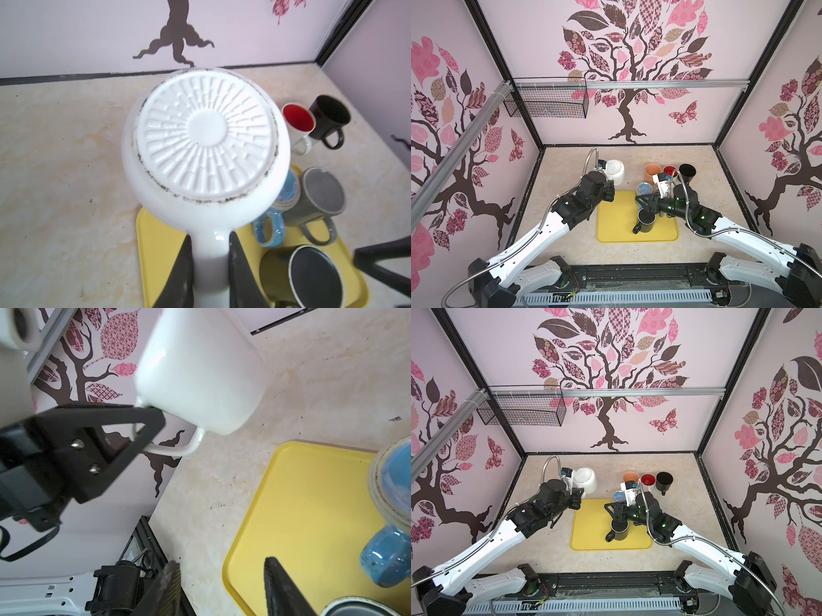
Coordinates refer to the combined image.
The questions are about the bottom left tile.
Determine how far the end effector tips are from the mug @ (200,366). Tell me briefly. The distance separating the mug @ (200,366) from the fingertips is 0.117 m.
I want to know the distance between the gripper fingertips and the yellow tray @ (307,517). Tell me briefly. The gap from the gripper tips to the yellow tray @ (307,517) is around 0.243 m.
